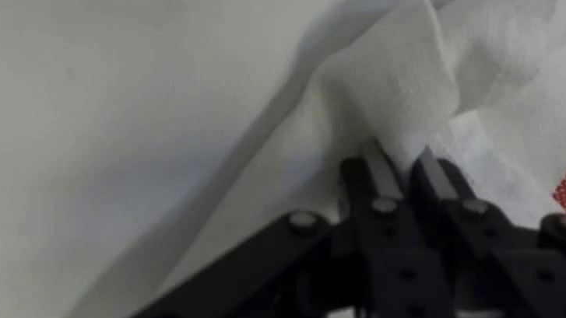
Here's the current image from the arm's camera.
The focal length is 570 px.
Which is nearer in depth, point [493, 141] or point [279, 269]?
A) point [279, 269]
B) point [493, 141]
A)
Depth estimate for point [147, 296], please.
A) 188 mm
B) 61 mm
C) 107 mm
A)
What's the straight distance from point [493, 144] over to point [103, 20]?
A) 75 mm
B) 47 mm
C) 119 mm
C)
I'd like the distance from the camera to point [103, 20].
A) 158 mm
B) 72 mm
C) 345 mm
D) 753 mm
A)
Under 300 mm from the camera, point [84, 212]?
A) Yes
B) No
A)
Quick one: depth of point [493, 144]?
A) 172 mm
B) 35 mm
C) 101 mm
D) 60 mm
A)
